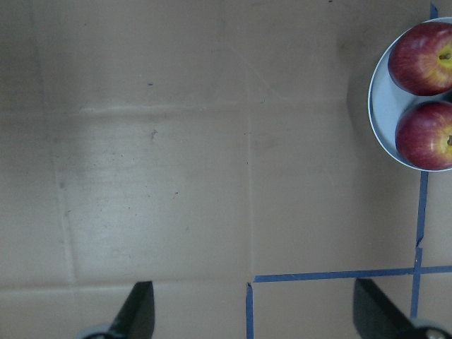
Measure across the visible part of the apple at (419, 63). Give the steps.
Physical span ~ 7.4 cm
Edge pixels: (419, 24), (419, 95)
Span in the image = 95 - 24 = 71 px
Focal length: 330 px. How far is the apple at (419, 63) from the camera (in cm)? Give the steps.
Depth = focal length * physical span / span in the image = 330 * 7.4 / 71 = 34.4 cm
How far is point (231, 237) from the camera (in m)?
0.443
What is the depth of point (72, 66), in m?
0.397
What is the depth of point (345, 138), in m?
0.419
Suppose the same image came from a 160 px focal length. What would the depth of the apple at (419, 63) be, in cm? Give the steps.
Depth = focal length * physical span / span in the image = 160 * 7.4 / 71 = 16.7 cm
